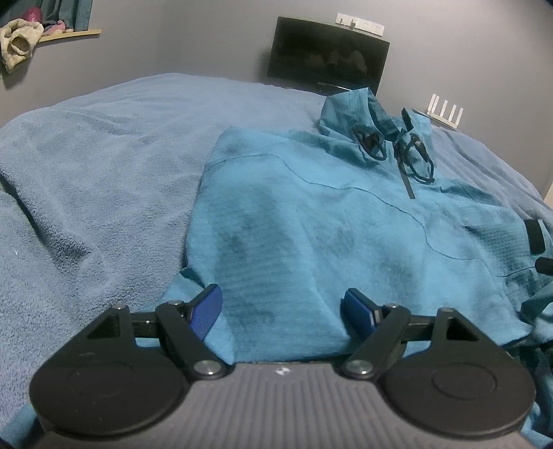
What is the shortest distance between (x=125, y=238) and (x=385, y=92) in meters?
1.967

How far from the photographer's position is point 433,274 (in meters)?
0.235

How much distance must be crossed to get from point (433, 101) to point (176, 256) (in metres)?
2.079

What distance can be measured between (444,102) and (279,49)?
4.205ft

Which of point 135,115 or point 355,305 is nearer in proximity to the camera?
point 355,305

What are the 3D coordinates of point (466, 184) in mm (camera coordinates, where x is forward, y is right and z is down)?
(407, 364, -97)

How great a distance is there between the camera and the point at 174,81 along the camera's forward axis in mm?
706

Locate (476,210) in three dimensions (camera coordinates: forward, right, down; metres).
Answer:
(0.359, 0.343, -0.041)

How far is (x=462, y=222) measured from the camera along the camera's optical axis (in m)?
0.331

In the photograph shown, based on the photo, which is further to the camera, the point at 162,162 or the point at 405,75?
the point at 405,75

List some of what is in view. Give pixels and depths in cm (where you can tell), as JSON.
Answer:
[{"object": "teal jacket", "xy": [311, 235]}, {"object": "blue blanket", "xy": [103, 155], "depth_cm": 27.4}]

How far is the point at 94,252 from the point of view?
0.177m

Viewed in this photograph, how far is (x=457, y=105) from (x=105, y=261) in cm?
223.3

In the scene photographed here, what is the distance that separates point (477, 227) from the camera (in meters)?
0.321

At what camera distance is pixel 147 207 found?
0.759 feet

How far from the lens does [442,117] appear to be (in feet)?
5.153

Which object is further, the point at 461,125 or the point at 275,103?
the point at 461,125

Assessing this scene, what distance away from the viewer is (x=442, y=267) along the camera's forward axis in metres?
0.248
